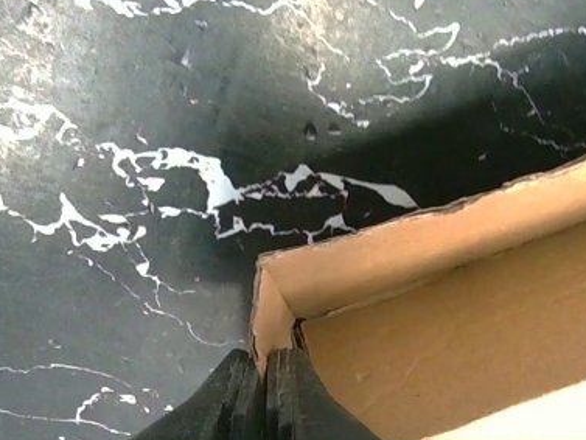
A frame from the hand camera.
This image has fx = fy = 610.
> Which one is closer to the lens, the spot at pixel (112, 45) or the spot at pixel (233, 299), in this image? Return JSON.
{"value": "spot at pixel (112, 45)"}
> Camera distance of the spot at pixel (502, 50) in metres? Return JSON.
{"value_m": 0.157}
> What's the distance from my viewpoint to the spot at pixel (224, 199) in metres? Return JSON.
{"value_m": 0.162}
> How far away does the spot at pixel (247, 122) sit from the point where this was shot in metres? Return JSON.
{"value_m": 0.156}
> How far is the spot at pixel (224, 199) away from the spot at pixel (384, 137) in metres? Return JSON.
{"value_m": 0.045}
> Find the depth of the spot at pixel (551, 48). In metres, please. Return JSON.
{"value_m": 0.159}
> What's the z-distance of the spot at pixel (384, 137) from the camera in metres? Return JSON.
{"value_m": 0.162}
